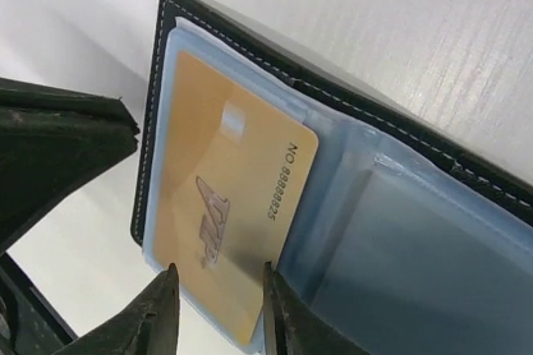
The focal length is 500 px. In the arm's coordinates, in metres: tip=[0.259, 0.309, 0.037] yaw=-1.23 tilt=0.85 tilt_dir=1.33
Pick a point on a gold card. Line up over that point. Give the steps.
Gold card: pixel (239, 157)
Going straight down, the gripper lands at: (243, 268)
Gap right in the picture ≈ -0.001 m
Gap up in the picture ≈ 0.035 m
Picture right, in the arm's axes = (cos(yaw), sin(yaw)) = (cos(-1.23), sin(-1.23)) = (0.334, -0.942)
Picture up, in the arm's axes = (-sin(yaw), cos(yaw)) = (0.942, 0.334)
Move = gap right × picture right + gap up × picture up = -0.001 × (0.334, -0.942) + 0.035 × (0.942, 0.334) = (0.033, 0.013) m
New position = tip + move = (0.259, 0.309) + (0.033, 0.013) = (0.292, 0.322) m
Distance to move = √(0.033² + 0.013²) = 0.035 m
Lined up before moving (within 0.02 m)? 0.035 ≥ 0.02, so no
